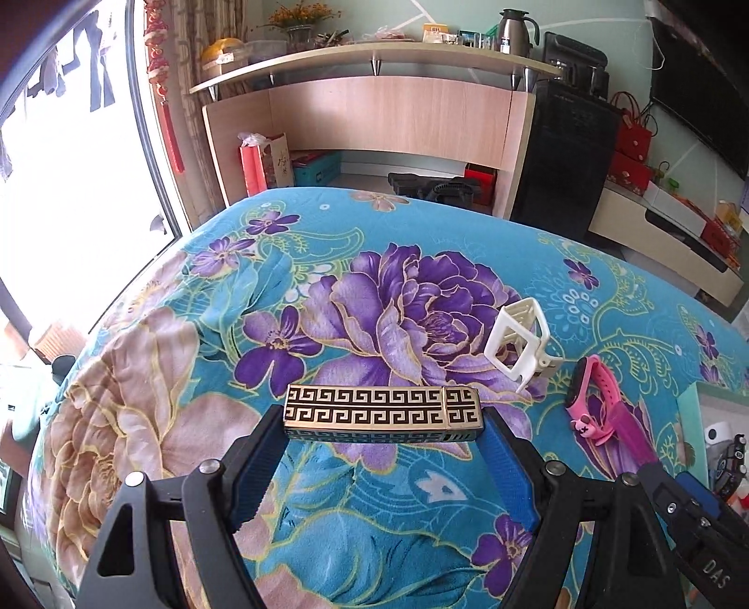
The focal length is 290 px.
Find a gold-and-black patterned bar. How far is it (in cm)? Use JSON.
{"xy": [382, 409], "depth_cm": 10.8}
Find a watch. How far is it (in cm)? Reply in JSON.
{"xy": [591, 396], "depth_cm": 17.3}
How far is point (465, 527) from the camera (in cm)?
12.3
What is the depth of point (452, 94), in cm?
87.1
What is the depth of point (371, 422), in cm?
10.4
